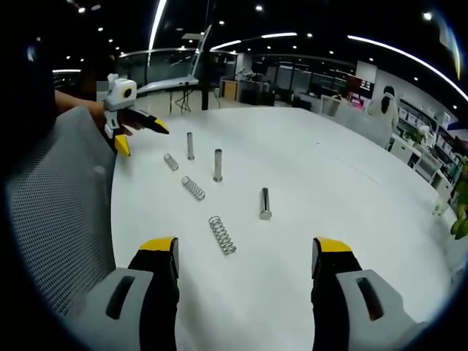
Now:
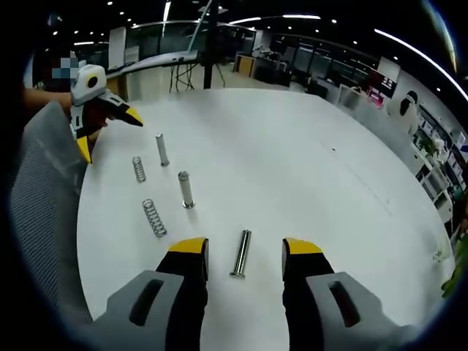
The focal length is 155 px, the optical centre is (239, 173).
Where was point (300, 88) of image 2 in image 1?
[284, 105]
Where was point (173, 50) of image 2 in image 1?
[160, 78]
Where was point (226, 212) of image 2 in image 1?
[246, 182]
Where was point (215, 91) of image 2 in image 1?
[214, 111]
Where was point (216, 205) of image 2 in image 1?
[238, 179]
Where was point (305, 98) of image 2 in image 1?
[289, 111]
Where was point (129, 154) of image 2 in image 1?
[156, 155]
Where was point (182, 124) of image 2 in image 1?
[195, 135]
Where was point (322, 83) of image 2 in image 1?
[304, 98]
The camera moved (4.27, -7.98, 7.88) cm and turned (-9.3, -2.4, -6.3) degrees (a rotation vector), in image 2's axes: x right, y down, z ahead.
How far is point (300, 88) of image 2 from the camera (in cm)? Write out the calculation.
In image 1: (284, 105)
Lens distortion: too large to triangulate
Estimated depth ≈ 365.3 cm
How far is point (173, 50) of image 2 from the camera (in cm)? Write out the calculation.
In image 1: (160, 78)
Lens distortion: too large to triangulate
Estimated depth ≈ 307.8 cm
